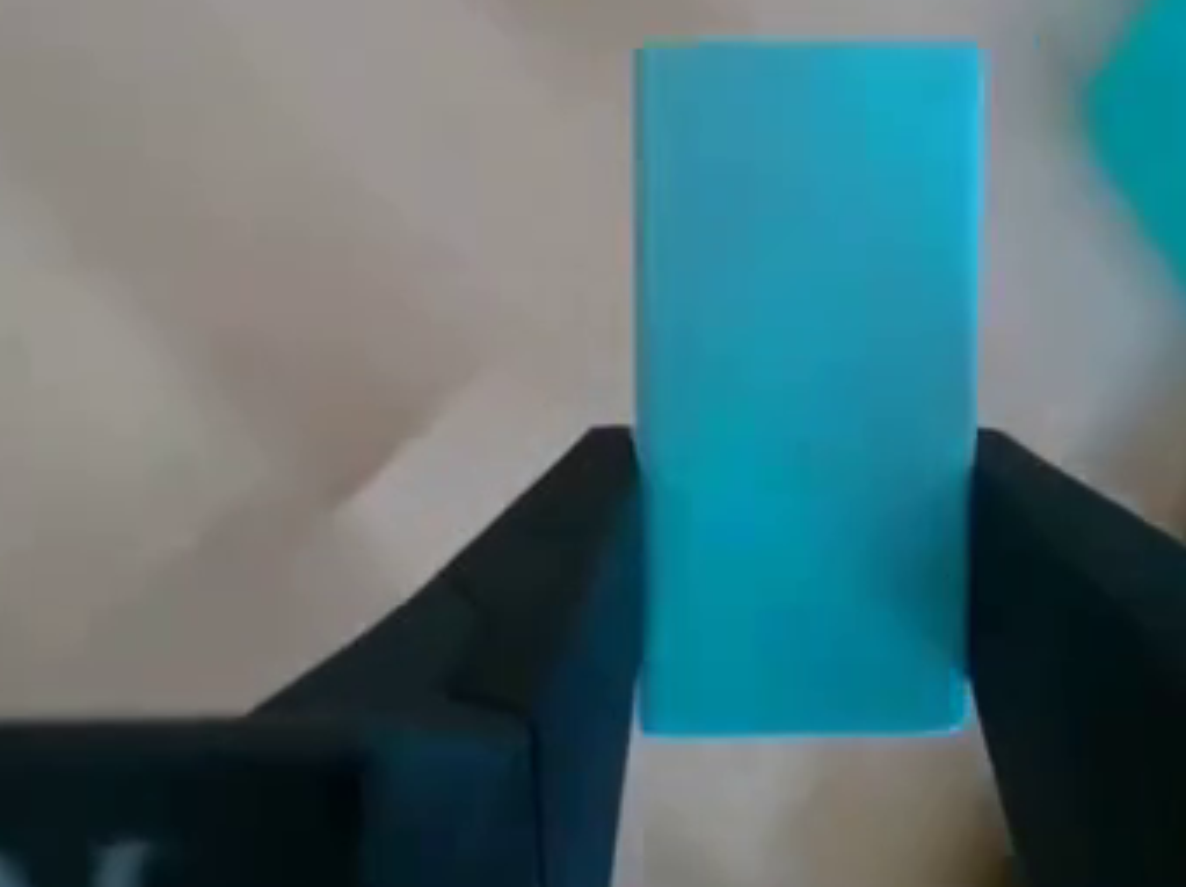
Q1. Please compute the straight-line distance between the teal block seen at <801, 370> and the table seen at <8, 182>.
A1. Roughly 15 centimeters

